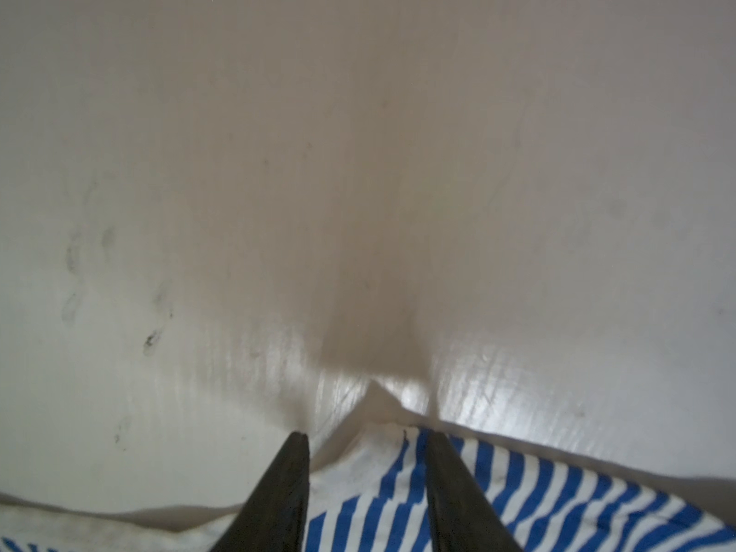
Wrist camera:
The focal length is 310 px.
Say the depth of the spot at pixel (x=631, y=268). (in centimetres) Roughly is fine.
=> 8
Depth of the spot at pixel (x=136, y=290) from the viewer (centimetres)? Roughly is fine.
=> 9
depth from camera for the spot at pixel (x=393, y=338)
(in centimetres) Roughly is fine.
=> 9
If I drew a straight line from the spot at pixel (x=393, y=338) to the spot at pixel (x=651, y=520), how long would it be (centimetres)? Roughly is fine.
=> 11
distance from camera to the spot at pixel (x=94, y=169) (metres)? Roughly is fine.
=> 0.08
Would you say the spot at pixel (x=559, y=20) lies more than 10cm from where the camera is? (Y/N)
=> N
